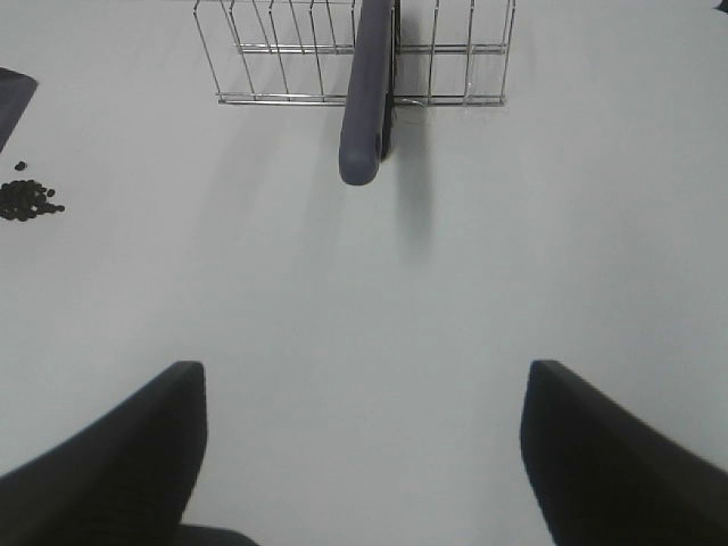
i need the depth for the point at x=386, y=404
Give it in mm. 426
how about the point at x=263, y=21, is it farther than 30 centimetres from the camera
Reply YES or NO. YES
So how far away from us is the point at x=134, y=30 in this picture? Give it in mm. 663
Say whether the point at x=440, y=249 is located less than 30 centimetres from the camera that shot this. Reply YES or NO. NO
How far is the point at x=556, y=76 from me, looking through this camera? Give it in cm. 58.6
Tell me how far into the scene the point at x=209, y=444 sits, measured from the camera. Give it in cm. 42.0
